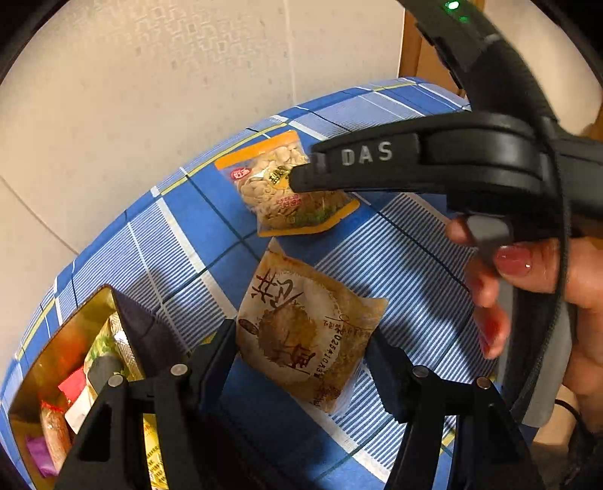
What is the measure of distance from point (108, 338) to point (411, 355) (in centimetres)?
21.4

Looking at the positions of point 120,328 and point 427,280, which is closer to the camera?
point 120,328

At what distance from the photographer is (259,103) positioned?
30.8cm

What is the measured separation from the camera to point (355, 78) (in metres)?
0.393

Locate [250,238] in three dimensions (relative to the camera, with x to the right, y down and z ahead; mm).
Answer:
(-40, -19, 187)

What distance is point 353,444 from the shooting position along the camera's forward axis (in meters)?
0.111

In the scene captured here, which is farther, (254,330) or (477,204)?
(254,330)

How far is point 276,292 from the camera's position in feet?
0.358

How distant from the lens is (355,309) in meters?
0.102

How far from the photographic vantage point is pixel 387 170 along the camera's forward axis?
8.0 centimetres

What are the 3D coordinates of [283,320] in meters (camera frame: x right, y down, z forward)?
(-0.007, 0.028, 0.106)

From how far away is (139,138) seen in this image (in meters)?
0.213

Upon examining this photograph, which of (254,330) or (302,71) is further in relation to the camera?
(302,71)

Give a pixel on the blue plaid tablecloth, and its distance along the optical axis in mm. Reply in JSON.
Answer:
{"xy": [181, 241], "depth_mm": 192}

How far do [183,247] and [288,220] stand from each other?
9.9 cm

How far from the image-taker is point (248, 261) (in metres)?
0.177

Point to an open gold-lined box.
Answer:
(75,332)

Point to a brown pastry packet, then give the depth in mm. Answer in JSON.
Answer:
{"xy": [298, 320], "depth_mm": 105}

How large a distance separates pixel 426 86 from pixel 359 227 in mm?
478

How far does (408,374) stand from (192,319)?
149 millimetres
